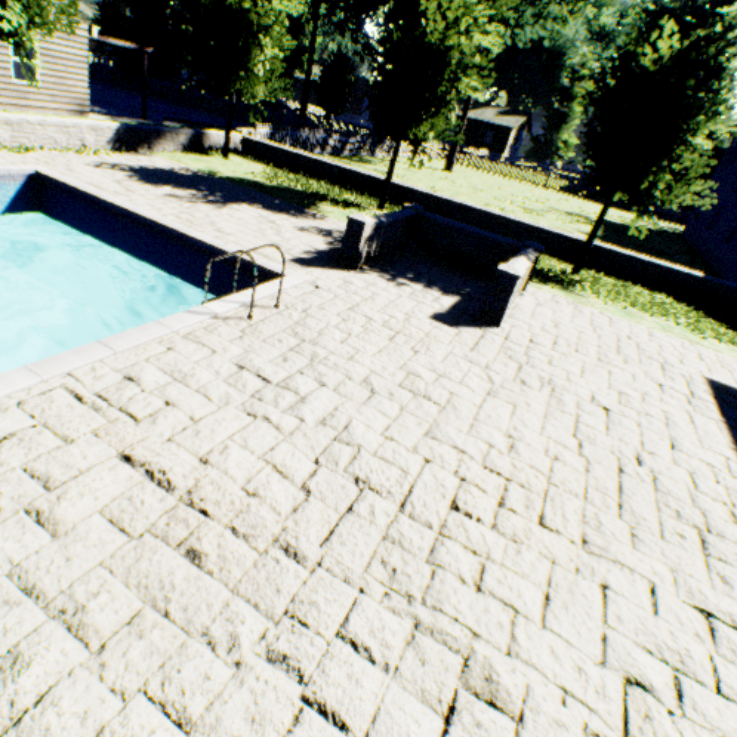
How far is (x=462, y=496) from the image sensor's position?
4.77 m

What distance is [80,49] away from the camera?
1751cm

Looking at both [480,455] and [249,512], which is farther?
[480,455]

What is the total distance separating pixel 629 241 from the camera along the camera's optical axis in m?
23.6

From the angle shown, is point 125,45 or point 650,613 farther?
point 125,45

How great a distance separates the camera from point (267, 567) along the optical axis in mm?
3549

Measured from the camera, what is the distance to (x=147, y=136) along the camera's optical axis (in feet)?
50.4

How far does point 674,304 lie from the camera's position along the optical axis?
13796 millimetres

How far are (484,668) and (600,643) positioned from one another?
3.40 ft

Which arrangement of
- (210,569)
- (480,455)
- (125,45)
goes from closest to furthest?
(210,569) → (480,455) → (125,45)

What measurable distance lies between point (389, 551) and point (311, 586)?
2.46 feet

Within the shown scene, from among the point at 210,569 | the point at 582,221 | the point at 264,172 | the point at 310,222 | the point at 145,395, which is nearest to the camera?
the point at 210,569

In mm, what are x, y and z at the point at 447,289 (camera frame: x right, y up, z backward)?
(1680, 1748, -10269)

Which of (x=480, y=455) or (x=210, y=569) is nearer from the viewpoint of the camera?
(x=210, y=569)

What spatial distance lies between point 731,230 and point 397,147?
55.5 ft

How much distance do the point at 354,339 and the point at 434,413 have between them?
6.04 feet

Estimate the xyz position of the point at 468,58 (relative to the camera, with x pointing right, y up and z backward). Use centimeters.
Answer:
(270, 847, -1248)

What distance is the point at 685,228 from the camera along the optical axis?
31.8 m

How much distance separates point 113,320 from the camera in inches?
421

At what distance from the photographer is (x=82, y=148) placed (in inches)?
530

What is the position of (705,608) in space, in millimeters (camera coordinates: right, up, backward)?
(2833, -2013, -4385)

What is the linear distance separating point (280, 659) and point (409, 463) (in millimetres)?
2300

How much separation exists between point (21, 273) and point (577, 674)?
45.1 feet
